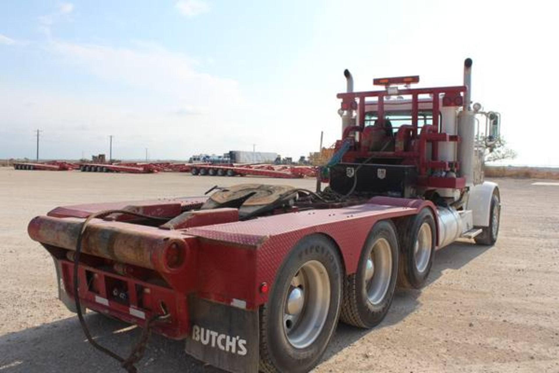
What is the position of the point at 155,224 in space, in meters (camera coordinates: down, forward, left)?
(0.37, 4.67, 1.22)

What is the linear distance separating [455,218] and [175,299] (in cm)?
555

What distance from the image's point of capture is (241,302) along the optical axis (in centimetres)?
306

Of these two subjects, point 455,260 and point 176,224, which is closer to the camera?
point 176,224

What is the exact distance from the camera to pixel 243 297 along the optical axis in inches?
120

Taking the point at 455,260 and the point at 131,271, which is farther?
the point at 455,260

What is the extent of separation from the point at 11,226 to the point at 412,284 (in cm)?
866

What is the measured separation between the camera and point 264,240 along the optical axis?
3.04 meters

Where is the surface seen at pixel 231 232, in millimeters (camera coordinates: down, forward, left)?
(316, 3217, 326)

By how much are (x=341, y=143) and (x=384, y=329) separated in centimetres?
393

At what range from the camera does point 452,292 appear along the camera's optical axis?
19.5 ft

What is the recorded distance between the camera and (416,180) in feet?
24.1

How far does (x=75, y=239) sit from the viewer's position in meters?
3.55

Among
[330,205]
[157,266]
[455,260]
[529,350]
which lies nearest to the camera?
[157,266]

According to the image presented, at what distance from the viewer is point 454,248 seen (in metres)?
9.01

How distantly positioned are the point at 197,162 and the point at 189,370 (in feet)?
242

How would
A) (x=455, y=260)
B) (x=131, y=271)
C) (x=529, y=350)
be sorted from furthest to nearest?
(x=455, y=260), (x=529, y=350), (x=131, y=271)

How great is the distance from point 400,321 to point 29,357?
3.43 metres

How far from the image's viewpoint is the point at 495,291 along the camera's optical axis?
235 inches

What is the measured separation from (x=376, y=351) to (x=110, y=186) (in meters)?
23.0

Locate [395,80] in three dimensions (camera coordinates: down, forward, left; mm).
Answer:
(-1736, 7754, -1903)

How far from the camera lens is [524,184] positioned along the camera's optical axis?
3400 cm

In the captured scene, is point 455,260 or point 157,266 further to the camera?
point 455,260
